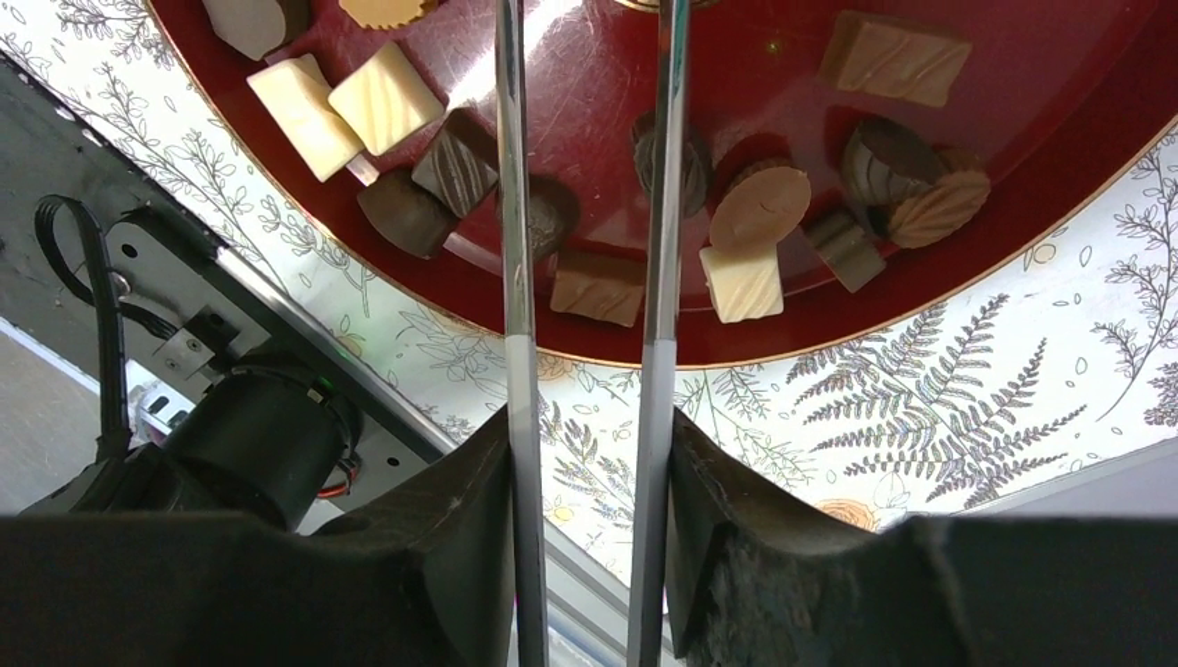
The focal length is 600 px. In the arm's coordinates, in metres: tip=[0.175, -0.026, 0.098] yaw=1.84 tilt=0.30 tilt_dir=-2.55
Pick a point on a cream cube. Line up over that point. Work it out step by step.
Cream cube: pixel (386, 103)
Where the gripper would land: (615, 263)
Gap right in the picture ≈ -0.072 m
Gap up in the picture ≈ 0.056 m
Picture right, in the arm's axes = (cos(yaw), sin(yaw)) = (cos(1.84), sin(1.84)) = (-0.266, 0.964)
Picture up, in the arm's axes = (-sin(yaw), cos(yaw)) = (-0.964, -0.266)
Move = gap right * picture right + gap up * picture up = -0.072 * (-0.266, 0.964) + 0.056 * (-0.964, -0.266) = (-0.035, -0.084) m
New position = tip + move = (0.175, -0.026) + (-0.035, -0.084) = (0.140, -0.110) m
Distance to move = sqrt((-0.035)^2 + (-0.084)^2) = 0.091 m
Lined up to begin with (within 0.02 m)? 0.091 >= 0.02, so no
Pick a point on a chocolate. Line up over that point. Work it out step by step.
Chocolate: pixel (893, 59)
Where the gripper would land: (615, 263)
Gap right in the picture ≈ 0.078 m
Gap up in the picture ≈ 0.071 m
Picture right, in the arm's axes = (cos(yaw), sin(yaw)) = (cos(1.84), sin(1.84)) = (-0.266, 0.964)
Picture up, in the arm's axes = (-sin(yaw), cos(yaw)) = (-0.964, -0.266)
Move = gap right * picture right + gap up * picture up = 0.078 * (-0.266, 0.964) + 0.071 * (-0.964, -0.266) = (-0.089, 0.056) m
New position = tip + move = (0.175, -0.026) + (-0.089, 0.056) = (0.086, 0.030) m
Distance to move = sqrt((-0.089)^2 + 0.056^2) = 0.105 m
Lined up to begin with (within 0.02 m)? 0.105 >= 0.02, so no
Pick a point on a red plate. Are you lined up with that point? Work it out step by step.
Red plate: pixel (1066, 91)
Where the gripper would land: (615, 263)
Gap right in the picture ≈ 0.136 m
Gap up in the picture ≈ 0.060 m
Picture right, in the arm's axes = (cos(yaw), sin(yaw)) = (cos(1.84), sin(1.84)) = (-0.266, 0.964)
Picture up, in the arm's axes = (-sin(yaw), cos(yaw)) = (-0.964, -0.266)
Move = gap right * picture right + gap up * picture up = 0.136 * (-0.266, 0.964) + 0.060 * (-0.964, -0.266) = (-0.094, 0.115) m
New position = tip + move = (0.175, -0.026) + (-0.094, 0.115) = (0.081, 0.089) m
Distance to move = sqrt((-0.094)^2 + 0.115^2) = 0.149 m
Lined up (within 0.02 m)? 0.149 >= 0.02, so no
